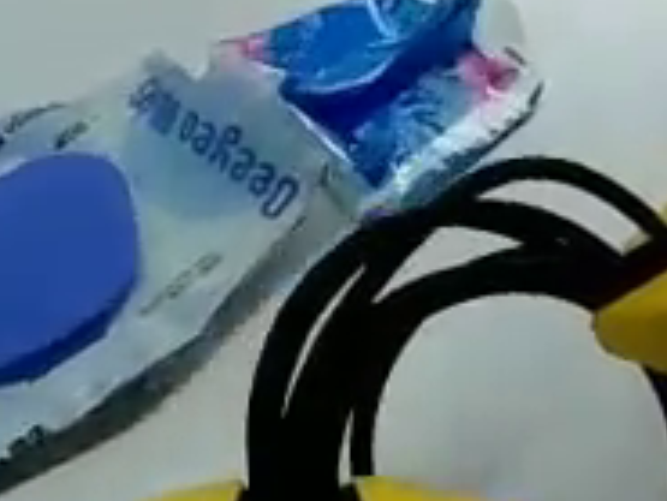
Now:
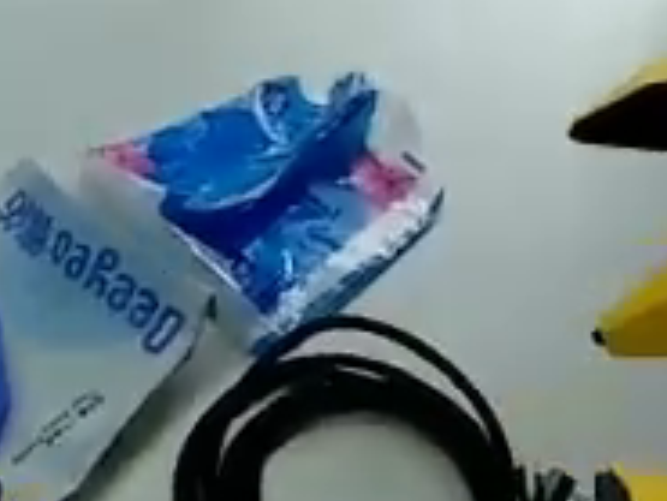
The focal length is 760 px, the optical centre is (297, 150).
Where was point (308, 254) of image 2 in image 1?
[414, 135]
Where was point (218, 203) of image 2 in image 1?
[332, 87]
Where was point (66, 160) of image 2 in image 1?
[194, 50]
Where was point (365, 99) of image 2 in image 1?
out of view
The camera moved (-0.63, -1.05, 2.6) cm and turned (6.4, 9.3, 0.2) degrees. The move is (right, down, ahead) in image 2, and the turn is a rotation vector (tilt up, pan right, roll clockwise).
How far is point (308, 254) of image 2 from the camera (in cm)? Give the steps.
Same point in image 1: (414, 135)
Lens distortion: small
Corrected for the turn = (414, 135) rotated by (-6.4, -9.3, -0.2) degrees = (290, 220)
Parallax in y = 220 - 254 = -34 px
Pixels from centre = 220 - 150 = 70 px
Depth = (focal length · move down - pixels from centre · move ahead) / parallax = (760 · (-1.05) - 70 · 2.6) / (-34) = (-798 - 182) / (-34) = -980 / (-34) = 28.8 cm
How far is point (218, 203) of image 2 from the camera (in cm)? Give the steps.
Same point in image 1: (332, 87)
Lens distortion: small
Corrected for the turn = (332, 87) rotated by (-6.4, -9.3, -0.2) degrees = (208, 172)
Parallax in y = 172 - 203 = -31 px
Pixels from centre = 172 - 150 = 22 px
Depth = (focal length · move down - pixels from centre · move ahead) / parallax = (760 · (-1.05) - 22 · 2.6) / (-31) = (-798 - 57.2) / (-31) = -855.2 / (-31) = 27.6 cm
